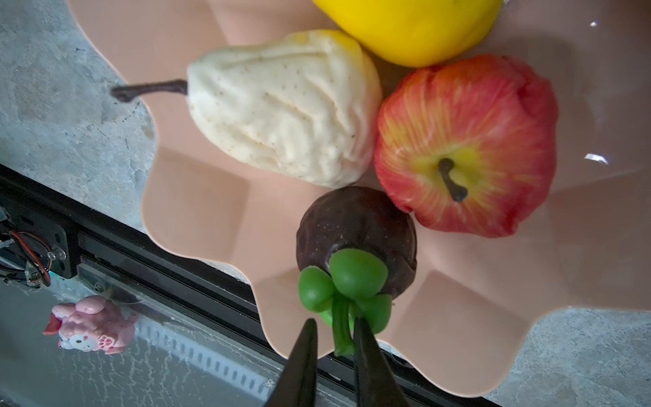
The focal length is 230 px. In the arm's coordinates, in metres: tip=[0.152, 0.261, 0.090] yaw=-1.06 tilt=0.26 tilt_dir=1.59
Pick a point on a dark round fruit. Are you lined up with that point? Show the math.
Dark round fruit: pixel (355, 229)
Spot straight below the gripper: (333, 327)
Error right in the picture ≈ 0.006 m
Error up in the picture ≈ 0.038 m
Picture right, in the arm's axes = (cos(yaw), sin(yaw)) = (cos(-1.06), sin(-1.06)) = (0.489, -0.872)
Picture up, in the arm's axes = (-sin(yaw), cos(yaw)) = (0.872, 0.489)
Move = error right · picture right + error up · picture up = 0.006 · (0.489, -0.872) + 0.038 · (0.872, 0.489) = (0.036, 0.013) m
Goal = tip + move = (0.152, 0.261) + (0.036, 0.013) = (0.188, 0.274) m
Length of the move = √(0.036² + 0.013²) = 0.038 m
Lined up (within 0.02 m)? 0.038 ≥ 0.02, so no
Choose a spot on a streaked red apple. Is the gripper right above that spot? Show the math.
Streaked red apple: pixel (465, 144)
Spot straight below the gripper: (333, 327)
Error right in the picture ≈ 0.040 m
Error up in the picture ≈ 0.070 m
Picture right, in the arm's axes = (cos(yaw), sin(yaw)) = (cos(-1.06), sin(-1.06)) = (0.489, -0.872)
Picture up, in the arm's axes = (-sin(yaw), cos(yaw)) = (0.872, 0.489)
Move = error right · picture right + error up · picture up = 0.040 · (0.489, -0.872) + 0.070 · (0.872, 0.489) = (0.081, -0.001) m
Goal = tip + move = (0.152, 0.261) + (0.081, -0.001) = (0.233, 0.260) m
Length of the move = √(0.081² + (-0.001)²) = 0.081 m
Lined up (within 0.02 m)? 0.081 ≥ 0.02, so no
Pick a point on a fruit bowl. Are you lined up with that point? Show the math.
Fruit bowl: pixel (197, 211)
Spot straight below the gripper: (333, 327)
Error right in the picture ≈ -0.085 m
Error up in the picture ≈ 0.030 m
Picture right, in the arm's axes = (cos(yaw), sin(yaw)) = (cos(-1.06), sin(-1.06)) = (0.489, -0.872)
Picture up, in the arm's axes = (-sin(yaw), cos(yaw)) = (0.872, 0.489)
Move = error right · picture right + error up · picture up = -0.085 · (0.489, -0.872) + 0.030 · (0.872, 0.489) = (-0.015, 0.089) m
Goal = tip + move = (0.152, 0.261) + (-0.015, 0.089) = (0.137, 0.350) m
Length of the move = √((-0.015)² + 0.089²) = 0.090 m
Lined up (within 0.02 m)? 0.090 ≥ 0.02, so no
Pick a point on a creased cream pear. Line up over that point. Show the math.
Creased cream pear: pixel (281, 105)
Spot straight below the gripper: (333, 327)
Error right in the picture ≈ -0.019 m
Error up in the picture ≈ 0.081 m
Picture right, in the arm's axes = (cos(yaw), sin(yaw)) = (cos(-1.06), sin(-1.06)) = (0.489, -0.872)
Picture up, in the arm's axes = (-sin(yaw), cos(yaw)) = (0.872, 0.489)
Move = error right · picture right + error up · picture up = -0.019 · (0.489, -0.872) + 0.081 · (0.872, 0.489) = (0.061, 0.056) m
Goal = tip + move = (0.152, 0.261) + (0.061, 0.056) = (0.213, 0.317) m
Length of the move = √(0.061² + 0.056²) = 0.083 m
Lined up before moving (within 0.02 m)? 0.083 ≥ 0.02, so no
